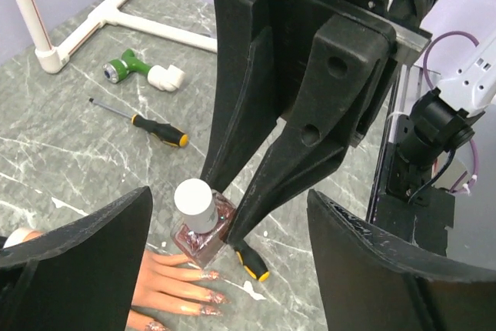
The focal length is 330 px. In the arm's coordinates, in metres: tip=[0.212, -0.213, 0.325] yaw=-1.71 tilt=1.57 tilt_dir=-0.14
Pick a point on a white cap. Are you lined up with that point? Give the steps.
White cap: at (192, 195)
Where the gripper would land, going straight down: (226, 218)
Error right in the image ≈ -0.015 m
Error up in the image ≈ -0.007 m (as if seen from straight overhead; perspective puts the point's pixel above the landing spot)
Image right, in the arm's axes = (cos(yaw), sin(yaw)) = (cos(-1.71), sin(-1.71)) = (-0.139, -0.990)
Image up, in the arm's axes = (-sin(yaw), cos(yaw)) = (0.990, -0.139)
Move = error right × image right + error up × image up = -0.015 × (-0.139, -0.990) + (-0.007) × (0.990, -0.139) = (-0.005, 0.016) m
Goal = tip + move = (0.212, -0.213) + (-0.005, 0.016) = (0.207, -0.197) m
Length of the move = √((-0.005)² + 0.016²) = 0.017 m
Lined up (within 0.02 m)? 0.017 < 0.02, so yes
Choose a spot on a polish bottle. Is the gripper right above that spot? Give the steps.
Polish bottle: at (206, 209)
Where the gripper would land, going straight down: (226, 218)
Error right in the image ≈ -0.010 m
Error up in the image ≈ -0.011 m (as if seen from straight overhead; perspective puts the point's pixel above the landing spot)
Image right, in the arm's axes = (cos(yaw), sin(yaw)) = (cos(-1.71), sin(-1.71)) = (-0.139, -0.990)
Image up, in the arm's axes = (-sin(yaw), cos(yaw)) = (0.990, -0.139)
Move = error right × image right + error up × image up = -0.010 × (-0.139, -0.990) + (-0.011) × (0.990, -0.139) = (-0.009, 0.011) m
Goal = tip + move = (0.212, -0.213) + (-0.009, 0.011) = (0.203, -0.202) m
Length of the move = √((-0.009)² + 0.011²) = 0.014 m
Lined up (within 0.02 m)? 0.014 < 0.02, so yes
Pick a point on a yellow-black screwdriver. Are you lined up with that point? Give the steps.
Yellow-black screwdriver: at (172, 136)
Where the gripper would land, going straight down: (226, 218)
Error right in the image ≈ -0.085 m
Error up in the image ≈ 0.279 m
Image right, in the arm's axes = (cos(yaw), sin(yaw)) = (cos(-1.71), sin(-1.71)) = (-0.139, -0.990)
Image up, in the arm's axes = (-sin(yaw), cos(yaw)) = (0.990, -0.139)
Move = error right × image right + error up × image up = -0.085 × (-0.139, -0.990) + 0.279 × (0.990, -0.139) = (0.288, 0.045) m
Goal = tip + move = (0.212, -0.213) + (0.288, 0.045) = (0.500, -0.168) m
Length of the move = √(0.288² + 0.045²) = 0.291 m
Lined up (within 0.02 m)? 0.291 ≥ 0.02, so no
